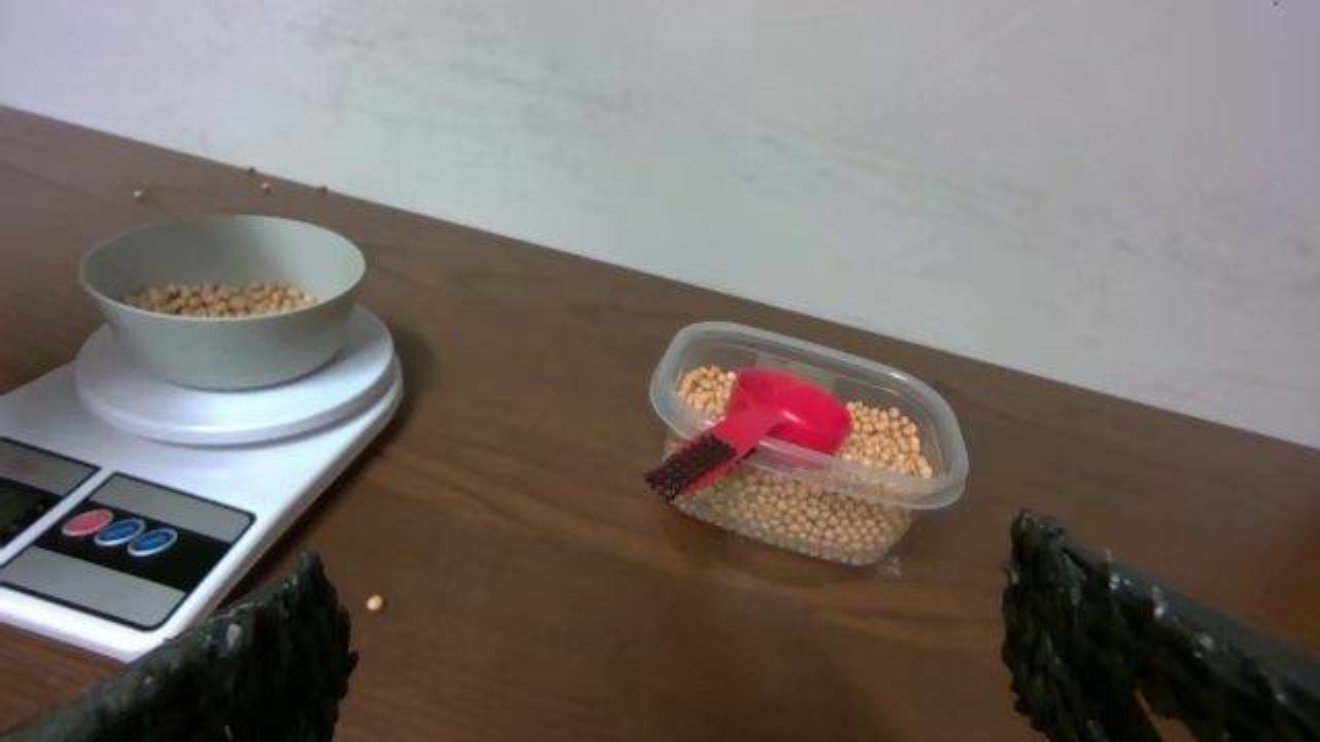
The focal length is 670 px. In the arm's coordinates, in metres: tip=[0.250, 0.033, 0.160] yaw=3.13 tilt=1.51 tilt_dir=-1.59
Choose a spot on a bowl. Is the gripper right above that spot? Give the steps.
Bowl: pixel (254, 351)
Where the gripper would land: below the picture
Error right in the picture ~ -0.164 m
Error up in the picture ~ 0.196 m
Picture right, in the arm's axes = (cos(yaw), sin(yaw)) = (cos(3.13), sin(3.13)) = (-1.000, 0.012)
Picture up, in the arm's axes = (-sin(yaw), cos(yaw)) = (-0.012, -1.000)
Move = error right * picture right + error up * picture up = -0.164 * (-1.000, 0.012) + 0.196 * (-0.012, -1.000) = (0.162, -0.198) m
Goal = tip + move = (0.250, 0.033) + (0.162, -0.198) = (0.412, -0.165) m
Distance to move = sqrt(0.162**2 + (-0.198)**2) = 0.256 m
Lined up (within 0.02 m)? 0.256 >= 0.02, so no
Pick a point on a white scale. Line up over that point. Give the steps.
White scale: pixel (161, 475)
Where the gripper would land: below the picture
Error right in the picture ~ -0.187 m
Error up in the picture ~ 0.159 m
Picture right, in the arm's axes = (cos(yaw), sin(yaw)) = (cos(3.13), sin(3.13)) = (-1.000, 0.012)
Picture up, in the arm's axes = (-sin(yaw), cos(yaw)) = (-0.012, -1.000)
Move = error right * picture right + error up * picture up = -0.187 * (-1.000, 0.012) + 0.159 * (-0.012, -1.000) = (0.185, -0.161) m
Goal = tip + move = (0.250, 0.033) + (0.185, -0.161) = (0.435, -0.128) m
Distance to move = sqrt(0.185**2 + (-0.161)**2) = 0.245 m
Lined up before moving (within 0.02 m)? 0.245 >= 0.02, so no
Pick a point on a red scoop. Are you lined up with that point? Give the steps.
Red scoop: pixel (795, 400)
Where the gripper would land: below the picture
Error right in the picture ~ 0.095 m
Error up in the picture ~ 0.243 m
Picture right, in the arm's axes = (cos(yaw), sin(yaw)) = (cos(3.13), sin(3.13)) = (-1.000, 0.012)
Picture up, in the arm's axes = (-sin(yaw), cos(yaw)) = (-0.012, -1.000)
Move = error right * picture right + error up * picture up = 0.095 * (-1.000, 0.012) + 0.243 * (-0.012, -1.000) = (-0.098, -0.242) m
Goal = tip + move = (0.250, 0.033) + (-0.098, -0.242) = (0.152, -0.209) m
Distance to move = sqrt((-0.098)**2 + (-0.242)**2) = 0.261 m
Lined up (within 0.02 m)? 0.261 >= 0.02, so no
